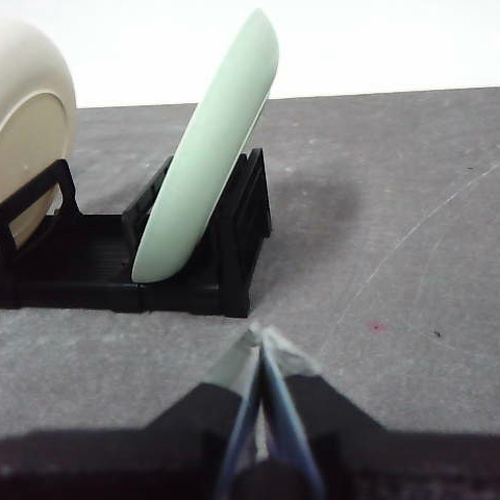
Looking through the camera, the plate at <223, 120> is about 24 centimeters away.
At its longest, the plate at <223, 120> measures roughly 17 centimeters.
